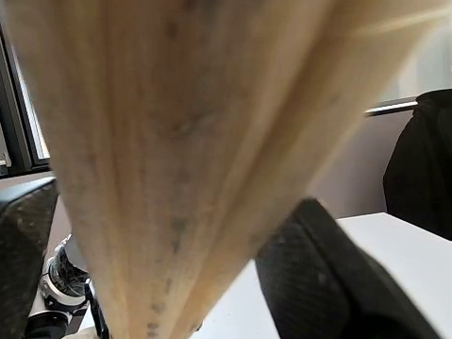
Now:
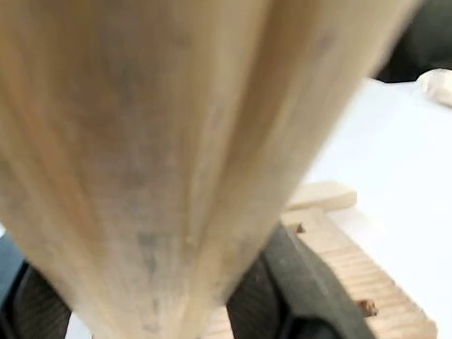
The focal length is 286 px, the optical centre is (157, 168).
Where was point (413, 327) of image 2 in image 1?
out of view
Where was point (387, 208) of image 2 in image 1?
out of view
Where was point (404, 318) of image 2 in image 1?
out of view
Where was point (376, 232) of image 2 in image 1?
out of view
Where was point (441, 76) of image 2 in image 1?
out of view
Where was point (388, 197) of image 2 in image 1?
out of view
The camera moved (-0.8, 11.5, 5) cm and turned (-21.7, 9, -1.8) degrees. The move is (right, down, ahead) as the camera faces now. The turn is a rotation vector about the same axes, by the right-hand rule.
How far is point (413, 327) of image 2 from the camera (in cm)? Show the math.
Same point in image 1: out of view, so can't triangulate
Depth by eye ≈ 18.8 cm
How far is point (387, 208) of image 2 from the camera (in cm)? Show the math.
Same point in image 1: out of view, so can't triangulate
Depth by eye ≈ 31.8 cm
